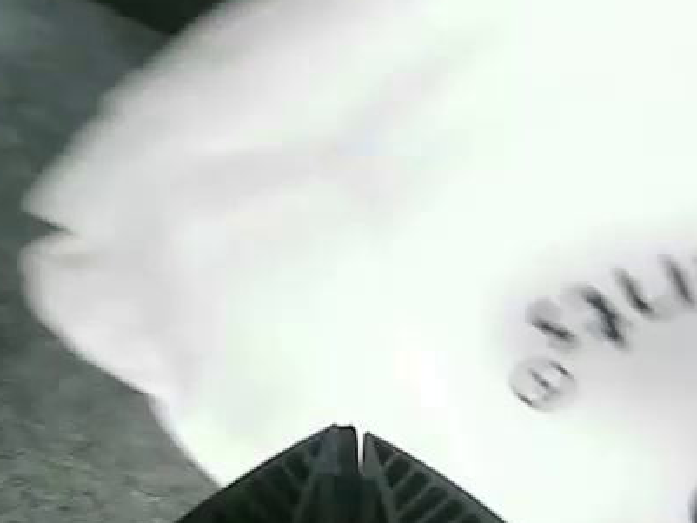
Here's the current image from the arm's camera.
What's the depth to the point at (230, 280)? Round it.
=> about 7 inches
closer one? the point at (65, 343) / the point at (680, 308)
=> the point at (680, 308)
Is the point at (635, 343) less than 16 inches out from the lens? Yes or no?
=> yes
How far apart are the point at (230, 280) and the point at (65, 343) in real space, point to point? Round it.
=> about 2 inches
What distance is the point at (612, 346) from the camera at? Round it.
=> about 7 inches
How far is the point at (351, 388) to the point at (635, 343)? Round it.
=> about 3 inches
